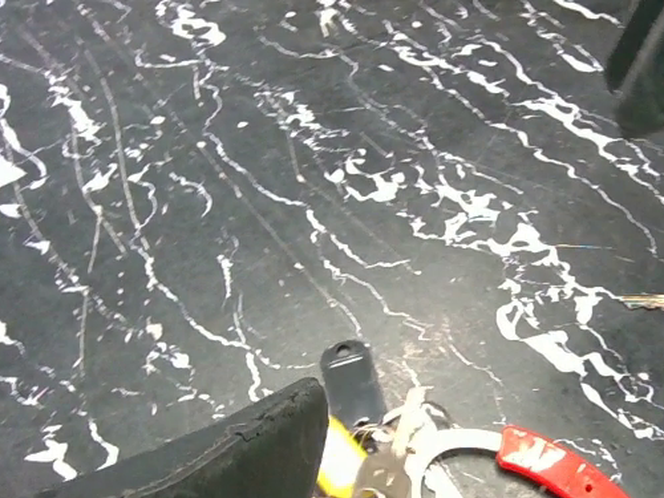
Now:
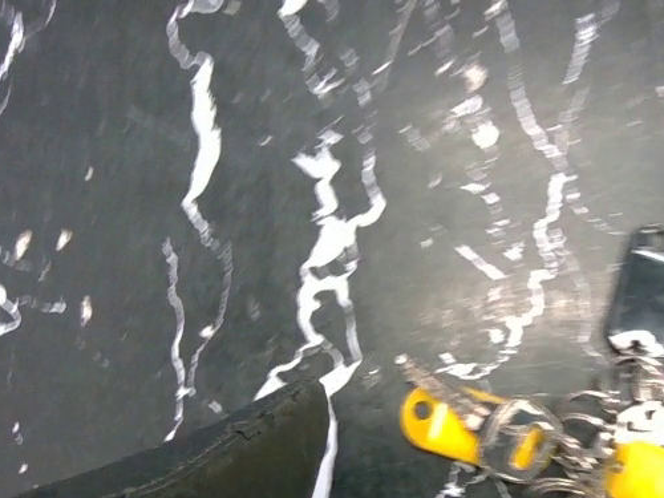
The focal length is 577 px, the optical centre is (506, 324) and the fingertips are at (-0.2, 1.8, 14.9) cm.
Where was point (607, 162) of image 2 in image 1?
[279, 328]
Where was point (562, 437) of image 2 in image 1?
out of view
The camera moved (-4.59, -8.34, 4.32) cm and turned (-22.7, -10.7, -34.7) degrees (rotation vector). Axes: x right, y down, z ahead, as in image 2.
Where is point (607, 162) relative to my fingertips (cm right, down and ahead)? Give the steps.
In image 1: (279, 328)
Lens distortion: small
Corrected for the turn = (279, 328) rotated by (22.7, 10.7, 34.7) degrees = (483, -5)
Disparity in y = -5 − 162 = -167 px
Pixels from centre = -5 − 324 = -329 px
Depth = (focal length × move down − pixels from centre × move ahead) ÷ disparity = (577 × (-8.34) − (-329) × 4.32) ÷ (-167) = (-4812.18 − (-1421.28)) ÷ (-167) = -3390.9 ÷ (-167) = 20.3 cm
Right of the camera = (x − centre x) × depth ÷ focal length = (607 − 506) × 20.3 ÷ 577 = 3.6 cm
Down from the camera = (y − centre y) × depth ÷ focal length = (162 − 324) × 20.3 ÷ 577 = -5.7 cm
From the fingertips = (right, down, depth) − fingertips = (3.6, -5.7, 20.3) − (-0.2, 1.8, 14.9) = (3.8, -7.5, 5.4) cm
Between the fingers? no
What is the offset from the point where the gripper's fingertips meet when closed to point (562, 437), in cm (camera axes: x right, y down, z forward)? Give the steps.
In image 1: out of view, so can't triangulate
Estimated depth ≈ 18.8 cm
Right of the camera = (x − centre x) × depth ÷ focal length = (562 − 506) × 18.8 ÷ 577 = 1.8 cm
Down from the camera = (y − centre y) × depth ÷ focal length = (437 − 324) × 18.8 ÷ 577 = 3.7 cm
From the fingertips = (right, down, depth) − fingertips = (1.8, 3.7, 18.8) − (-0.2, 1.8, 14.9) = (2.0, 1.9, 3.9) cm
Between the fingers? no
